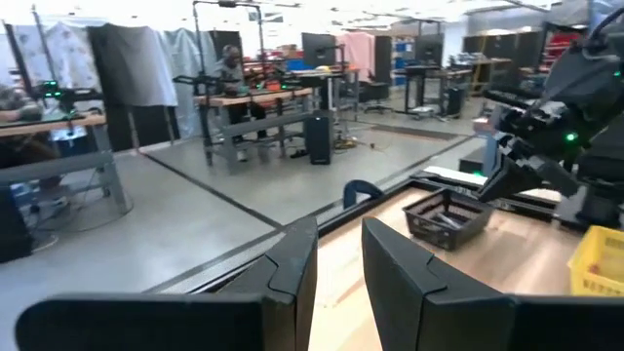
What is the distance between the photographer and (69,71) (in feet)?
12.029

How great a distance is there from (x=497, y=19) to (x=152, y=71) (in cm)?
505.3

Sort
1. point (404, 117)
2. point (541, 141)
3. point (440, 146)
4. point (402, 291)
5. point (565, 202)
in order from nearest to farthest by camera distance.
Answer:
point (402, 291)
point (541, 141)
point (565, 202)
point (440, 146)
point (404, 117)

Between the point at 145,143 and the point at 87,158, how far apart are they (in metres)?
2.462

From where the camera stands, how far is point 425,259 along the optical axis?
7.2cm

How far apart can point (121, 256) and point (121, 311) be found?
2578 mm

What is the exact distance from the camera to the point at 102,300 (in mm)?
35

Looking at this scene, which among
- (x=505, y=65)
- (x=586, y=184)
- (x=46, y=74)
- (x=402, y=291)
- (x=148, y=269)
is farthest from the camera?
(x=505, y=65)

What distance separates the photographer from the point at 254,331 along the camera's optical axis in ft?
0.114

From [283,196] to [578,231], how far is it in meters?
2.584

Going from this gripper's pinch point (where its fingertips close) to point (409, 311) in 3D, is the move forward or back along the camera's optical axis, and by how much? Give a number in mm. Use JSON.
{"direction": "back", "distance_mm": 45}

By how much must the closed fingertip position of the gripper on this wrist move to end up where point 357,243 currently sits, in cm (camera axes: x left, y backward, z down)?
(-6.9, -46.7, 10.0)

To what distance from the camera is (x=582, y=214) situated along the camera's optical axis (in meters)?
0.578

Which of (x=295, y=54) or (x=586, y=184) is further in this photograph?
(x=295, y=54)

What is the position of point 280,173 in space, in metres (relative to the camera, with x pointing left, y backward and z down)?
(0.393, -3.693, -0.060)

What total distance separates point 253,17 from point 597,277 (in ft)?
16.227

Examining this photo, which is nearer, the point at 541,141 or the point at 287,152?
the point at 541,141

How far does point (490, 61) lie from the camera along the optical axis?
4.645 meters

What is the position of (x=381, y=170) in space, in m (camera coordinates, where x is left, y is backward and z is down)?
(-0.771, -3.606, -0.092)

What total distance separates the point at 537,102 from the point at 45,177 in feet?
10.454

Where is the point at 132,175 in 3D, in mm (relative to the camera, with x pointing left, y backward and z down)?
(2254, -3887, -39)

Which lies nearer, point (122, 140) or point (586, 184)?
point (586, 184)

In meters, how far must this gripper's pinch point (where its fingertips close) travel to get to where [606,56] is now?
0.404

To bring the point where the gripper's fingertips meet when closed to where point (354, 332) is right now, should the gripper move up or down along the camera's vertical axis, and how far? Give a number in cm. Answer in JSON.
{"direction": "down", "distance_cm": 17.1}

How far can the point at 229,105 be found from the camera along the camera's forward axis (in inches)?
140.55

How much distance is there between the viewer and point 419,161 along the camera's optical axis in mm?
3763

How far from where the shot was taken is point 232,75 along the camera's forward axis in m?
3.577
